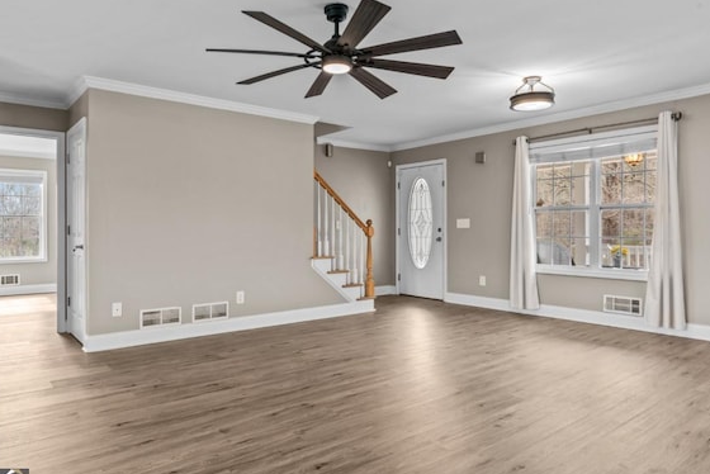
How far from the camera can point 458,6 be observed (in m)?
3.06

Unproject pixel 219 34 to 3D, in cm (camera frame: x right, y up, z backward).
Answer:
(-99, 148, -348)

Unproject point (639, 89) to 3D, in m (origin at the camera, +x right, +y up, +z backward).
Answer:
(2.95, 1.53, -4.96)

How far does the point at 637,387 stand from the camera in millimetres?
3548

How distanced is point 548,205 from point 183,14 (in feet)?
16.3

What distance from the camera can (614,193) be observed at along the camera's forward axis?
5759 millimetres

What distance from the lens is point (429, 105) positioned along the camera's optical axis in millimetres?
5625

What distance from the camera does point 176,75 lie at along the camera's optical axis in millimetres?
4435

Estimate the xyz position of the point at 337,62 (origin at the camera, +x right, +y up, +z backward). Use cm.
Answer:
(-11, 112, -307)

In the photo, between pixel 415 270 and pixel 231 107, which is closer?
pixel 231 107

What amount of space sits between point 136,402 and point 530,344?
360cm

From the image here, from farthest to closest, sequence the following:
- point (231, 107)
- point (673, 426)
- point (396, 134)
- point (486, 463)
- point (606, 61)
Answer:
1. point (396, 134)
2. point (231, 107)
3. point (606, 61)
4. point (673, 426)
5. point (486, 463)

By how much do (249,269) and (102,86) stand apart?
7.90 feet

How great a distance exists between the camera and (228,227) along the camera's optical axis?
5448mm

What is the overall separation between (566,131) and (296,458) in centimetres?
521

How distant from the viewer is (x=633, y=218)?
561 cm

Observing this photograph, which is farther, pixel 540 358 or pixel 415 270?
pixel 415 270

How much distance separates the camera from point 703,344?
4800 mm

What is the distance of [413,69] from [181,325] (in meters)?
3.58

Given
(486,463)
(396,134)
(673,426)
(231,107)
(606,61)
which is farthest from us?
(396,134)

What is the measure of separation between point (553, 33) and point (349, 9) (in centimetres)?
156

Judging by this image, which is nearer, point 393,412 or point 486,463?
point 486,463

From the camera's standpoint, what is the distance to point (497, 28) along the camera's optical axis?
3411 millimetres
